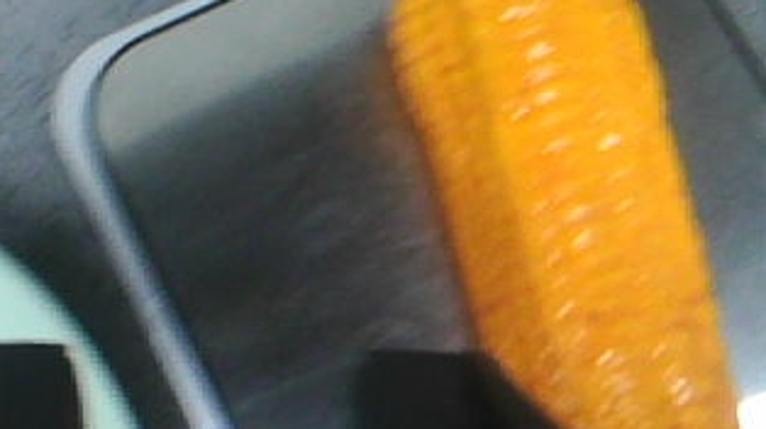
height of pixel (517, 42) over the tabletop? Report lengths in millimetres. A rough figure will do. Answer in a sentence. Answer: Its height is 73 mm.
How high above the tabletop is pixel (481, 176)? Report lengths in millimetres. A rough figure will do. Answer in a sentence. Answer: It's 62 mm up.
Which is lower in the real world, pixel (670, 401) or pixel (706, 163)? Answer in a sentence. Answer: Pixel (706, 163) is lower.
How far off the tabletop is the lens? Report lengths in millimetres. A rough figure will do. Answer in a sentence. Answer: It's 276 mm up.
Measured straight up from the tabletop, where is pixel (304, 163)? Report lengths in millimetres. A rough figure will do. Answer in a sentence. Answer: Its height is 20 mm.
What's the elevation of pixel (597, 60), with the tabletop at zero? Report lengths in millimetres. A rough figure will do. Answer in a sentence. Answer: Its height is 73 mm.
